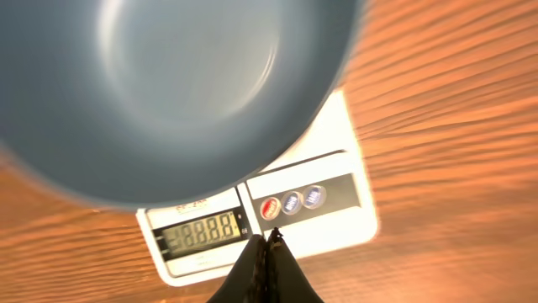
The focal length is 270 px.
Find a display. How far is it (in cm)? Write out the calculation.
Location: (198, 234)
Endpoints: (197, 219), (204, 245)
Size in pixels = √((204 - 197)² + (245 - 219)²) = 27 px
Real size ≈ 1.9 cm
Distance from the camera = focal length × real size / size in pixels = 270 × 1.9 / 27 = 19.0 cm
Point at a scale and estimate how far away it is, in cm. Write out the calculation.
Location: (305, 197)
Endpoints: (142, 231), (362, 163)
Size in pixels = √((362 - 142)² + (231 - 163)²) = 230 px
Real size ≈ 15.2 cm
Distance from the camera = focal length × real size / size in pixels = 270 × 15.2 / 230 = 17.8 cm
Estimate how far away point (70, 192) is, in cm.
10.2
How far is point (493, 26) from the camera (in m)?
0.172
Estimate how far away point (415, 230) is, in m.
0.183
